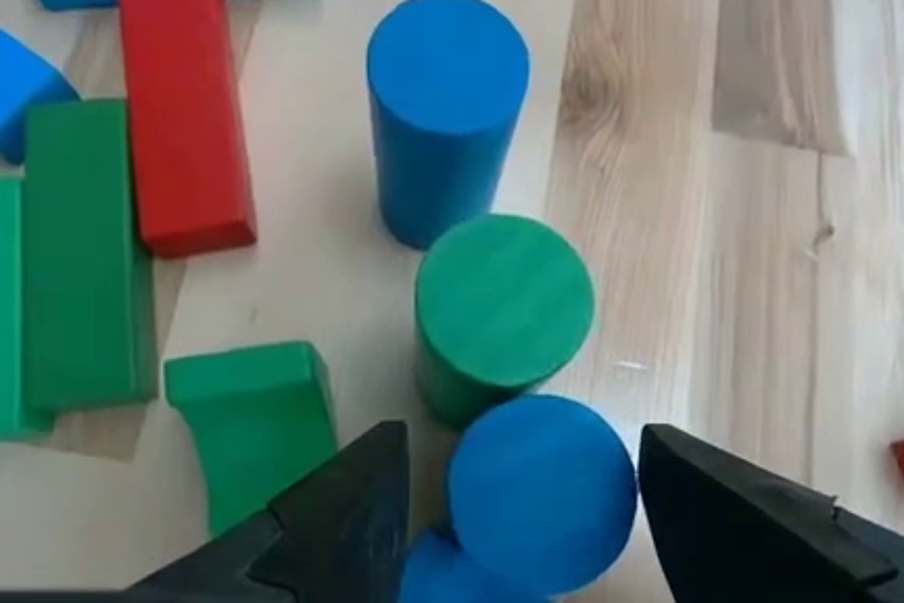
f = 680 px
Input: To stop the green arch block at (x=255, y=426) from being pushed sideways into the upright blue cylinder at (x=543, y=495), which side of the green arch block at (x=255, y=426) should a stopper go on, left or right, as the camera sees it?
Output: Right
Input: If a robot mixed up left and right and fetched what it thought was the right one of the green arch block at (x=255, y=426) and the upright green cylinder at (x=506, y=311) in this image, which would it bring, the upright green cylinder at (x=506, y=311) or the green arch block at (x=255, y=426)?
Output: The green arch block
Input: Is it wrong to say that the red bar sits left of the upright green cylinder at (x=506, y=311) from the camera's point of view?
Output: No
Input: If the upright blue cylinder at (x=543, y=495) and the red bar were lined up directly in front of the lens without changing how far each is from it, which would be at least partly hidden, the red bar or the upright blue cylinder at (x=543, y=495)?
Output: The red bar
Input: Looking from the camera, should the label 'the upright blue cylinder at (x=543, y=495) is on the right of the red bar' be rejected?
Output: No
